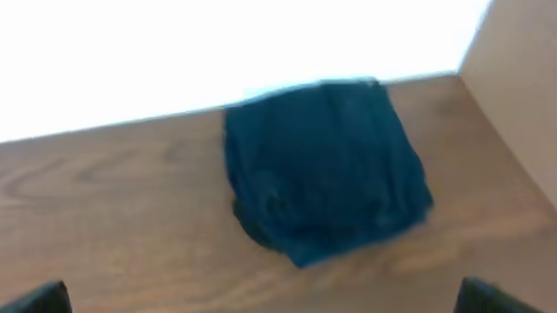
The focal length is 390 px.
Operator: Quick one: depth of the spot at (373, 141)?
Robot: 22.2 inches
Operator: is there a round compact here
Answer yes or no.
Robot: no
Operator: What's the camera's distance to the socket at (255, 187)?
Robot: not visible
